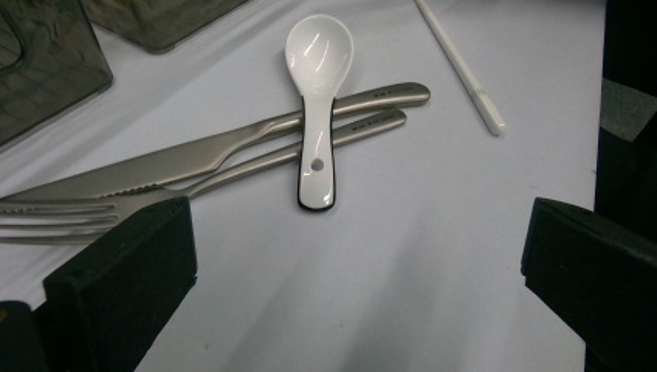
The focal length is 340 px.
<question>Does the white spoon at column 316, row 93 fall at a range of less than 8 cm from the camera?</question>
<answer>no</answer>
<question>Does the knife at column 233, row 146 fall at a range of less than 30 cm from the camera?</question>
<answer>yes</answer>
<question>Does the spot at column 502, row 180 fall at a range of less than 30 cm from the camera?</question>
<answer>yes</answer>
<question>Does the spot at column 180, row 161 fall at a range of less than 8.4 cm from the camera?</question>
<answer>no</answer>
<question>Does the fork at column 70, row 213 fall at a range of less than 11 cm from the camera?</question>
<answer>no</answer>
<question>Does the spot at column 90, row 28 fall at a range of less than 7 cm from the camera?</question>
<answer>no</answer>
<question>Compare the depth of the spot at column 161, row 256 and the spot at column 422, row 203. Which is farther?</question>
<answer>the spot at column 422, row 203</answer>
